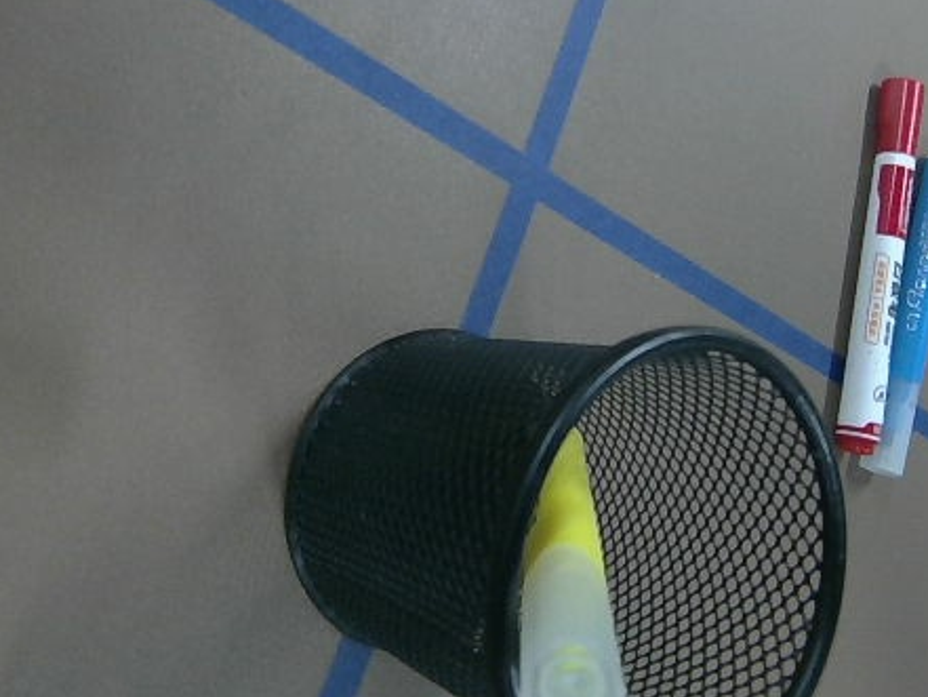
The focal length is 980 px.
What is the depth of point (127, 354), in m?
0.22
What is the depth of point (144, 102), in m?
0.22
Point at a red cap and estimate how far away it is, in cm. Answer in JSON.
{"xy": [901, 91], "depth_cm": 37.9}
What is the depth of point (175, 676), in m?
0.22
